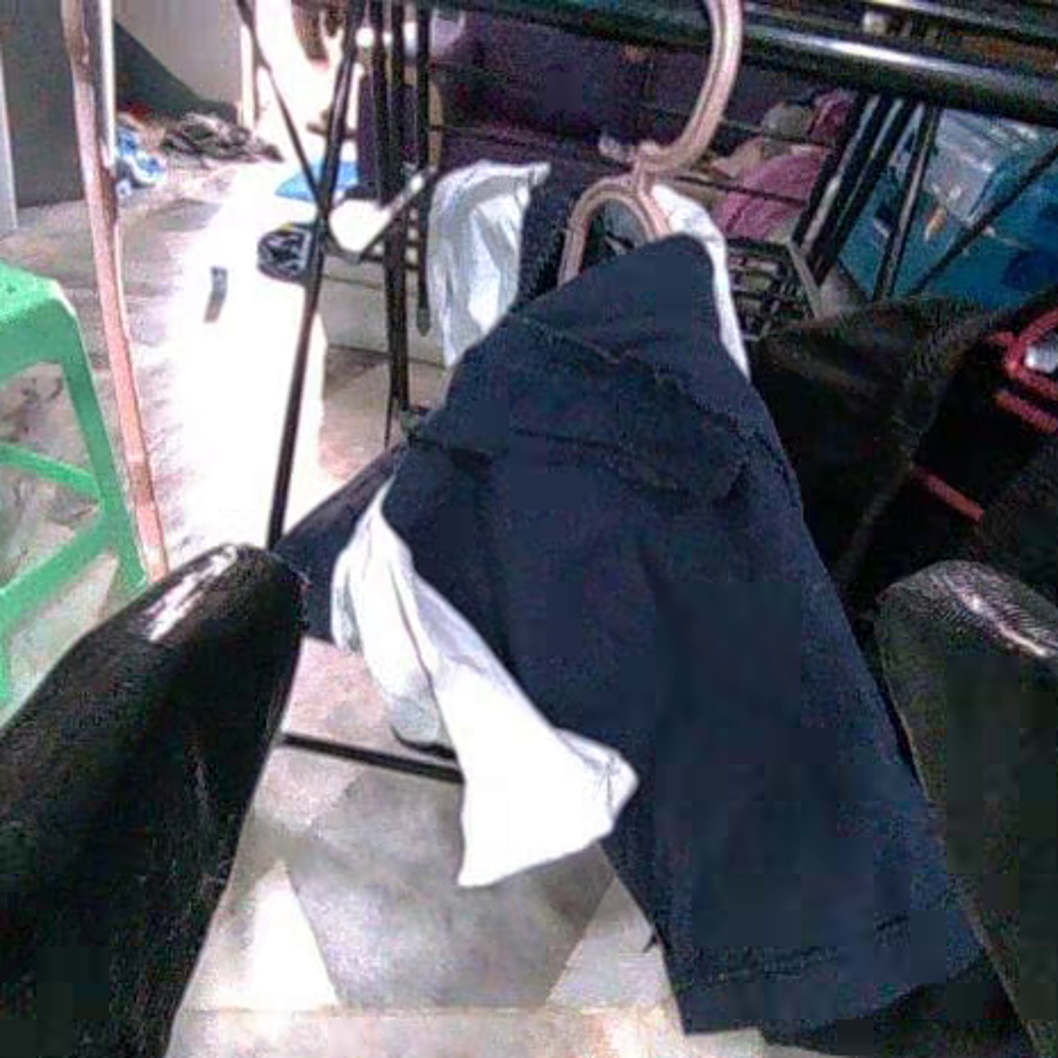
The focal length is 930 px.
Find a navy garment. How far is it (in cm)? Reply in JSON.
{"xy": [592, 494], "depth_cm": 33.3}
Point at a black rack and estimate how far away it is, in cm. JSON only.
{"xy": [943, 55], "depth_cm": 28.9}
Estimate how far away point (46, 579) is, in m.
1.008
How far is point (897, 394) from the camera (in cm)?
39.1
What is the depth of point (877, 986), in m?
0.305
